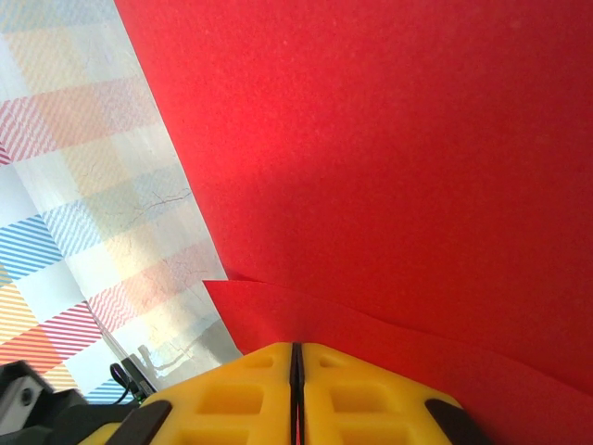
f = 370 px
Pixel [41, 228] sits 59.7 cm from the camera.
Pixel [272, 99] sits 6.1 cm from the camera.
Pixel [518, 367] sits 4.9 cm from the camera.
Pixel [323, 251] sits 6.9 cm from the camera.
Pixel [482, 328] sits 5.0 cm from the camera.
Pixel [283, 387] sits 6.6 cm from the camera.
